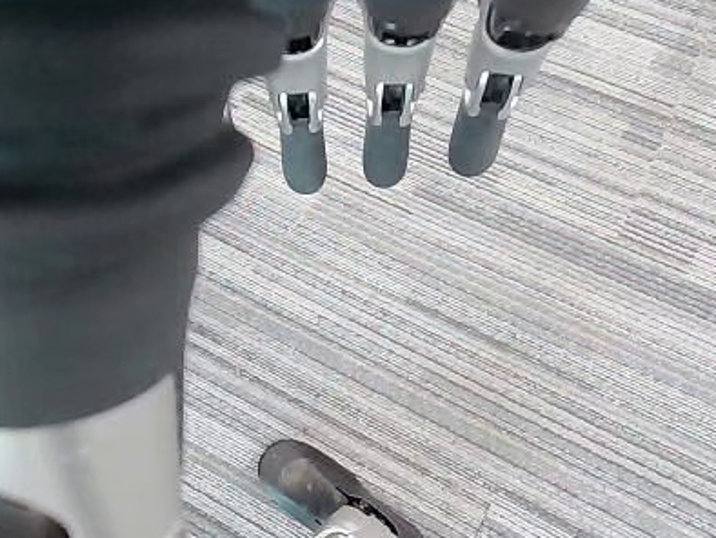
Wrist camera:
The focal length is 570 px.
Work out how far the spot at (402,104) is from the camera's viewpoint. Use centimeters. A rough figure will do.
about 18 centimeters
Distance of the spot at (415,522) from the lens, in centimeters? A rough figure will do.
about 57 centimeters
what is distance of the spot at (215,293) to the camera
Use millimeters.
about 635 millimeters
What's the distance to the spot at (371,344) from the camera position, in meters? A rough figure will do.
about 0.62 meters
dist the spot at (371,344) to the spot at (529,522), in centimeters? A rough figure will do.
about 23 centimeters
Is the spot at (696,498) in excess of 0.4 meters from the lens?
yes
